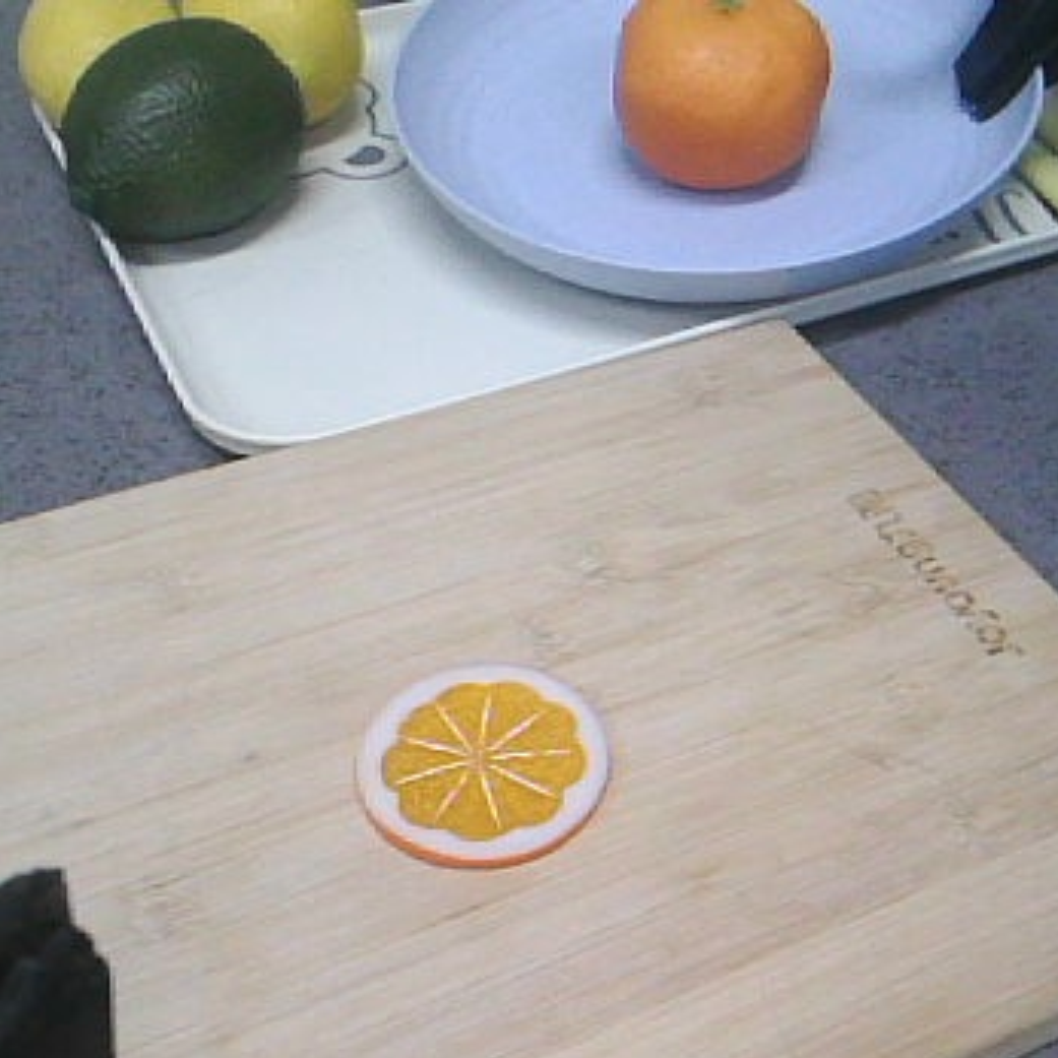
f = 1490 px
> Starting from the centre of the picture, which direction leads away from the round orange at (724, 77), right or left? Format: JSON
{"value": "left"}
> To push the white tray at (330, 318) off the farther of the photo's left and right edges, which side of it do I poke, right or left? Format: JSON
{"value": "left"}
